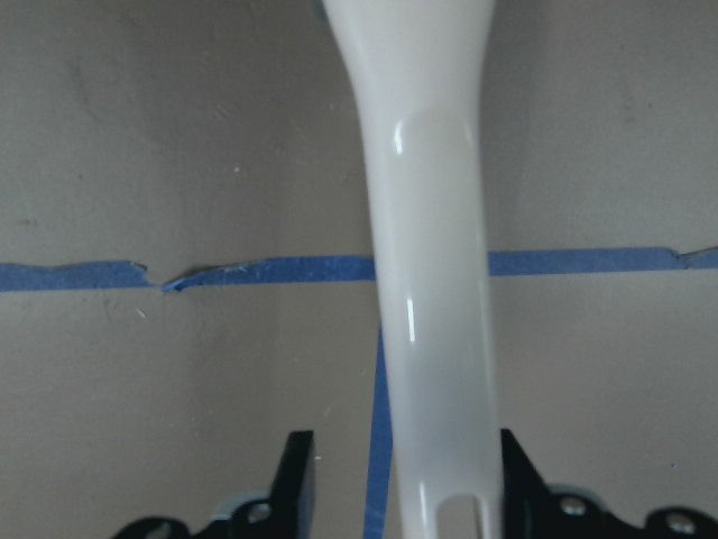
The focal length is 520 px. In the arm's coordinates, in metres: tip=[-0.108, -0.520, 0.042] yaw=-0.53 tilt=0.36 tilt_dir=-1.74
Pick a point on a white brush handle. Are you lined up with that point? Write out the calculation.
White brush handle: pixel (412, 53)
Spot straight below the gripper: (376, 372)
Gap right in the image ≈ -0.001 m
Gap up in the image ≈ 0.116 m
Image right, in the arm's axes = (cos(yaw), sin(yaw)) = (cos(-0.53), sin(-0.53)) = (0.863, -0.506)
Image up, in the arm's axes = (-sin(yaw), cos(yaw)) = (0.506, 0.863)
Move = gap right × image right + gap up × image up = -0.001 × (0.863, -0.506) + 0.116 × (0.506, 0.863) = (0.058, 0.101) m
New position = tip + move = (-0.108, -0.520) + (0.058, 0.101) = (-0.050, -0.419) m
Distance to move = √(0.058² + 0.101²) = 0.116 m
Lined up (within 0.02 m)? 0.116 ≥ 0.02, so no
